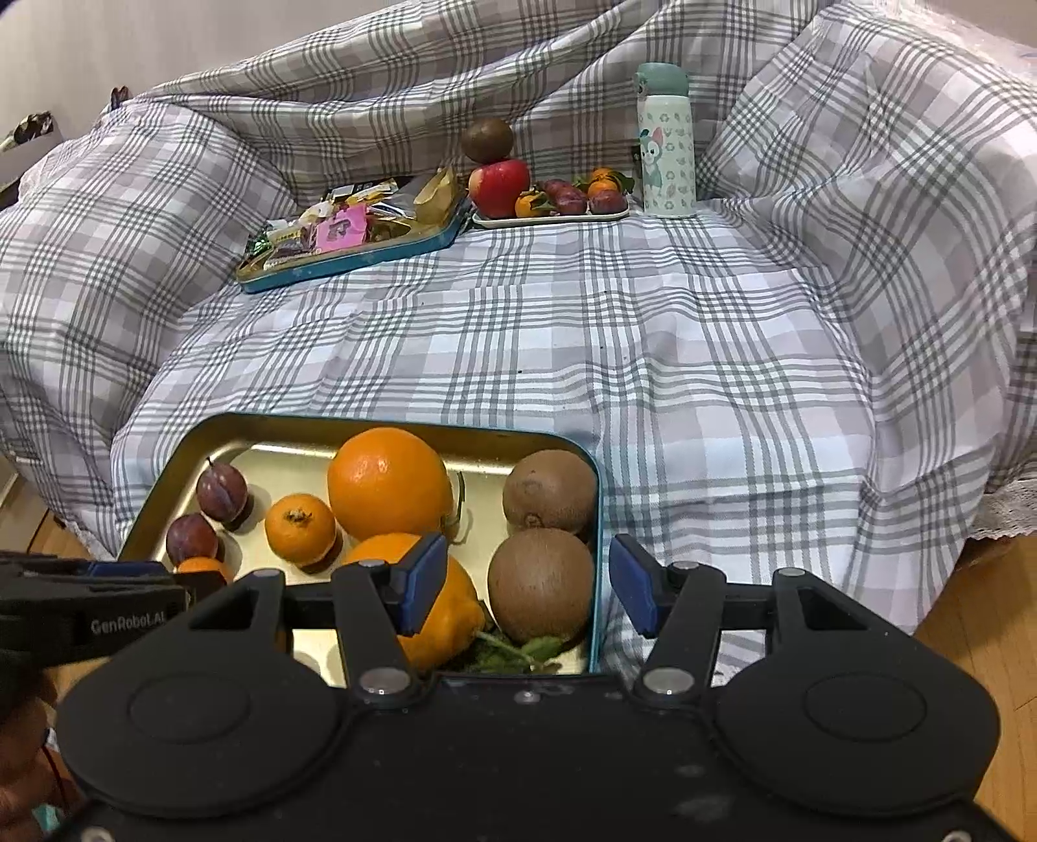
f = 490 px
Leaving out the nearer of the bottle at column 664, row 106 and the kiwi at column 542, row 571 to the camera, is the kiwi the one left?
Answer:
no
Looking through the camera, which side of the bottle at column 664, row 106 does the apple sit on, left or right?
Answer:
left
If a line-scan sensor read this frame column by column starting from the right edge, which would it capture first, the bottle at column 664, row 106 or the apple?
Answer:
the bottle
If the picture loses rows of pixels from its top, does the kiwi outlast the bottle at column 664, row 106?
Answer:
yes
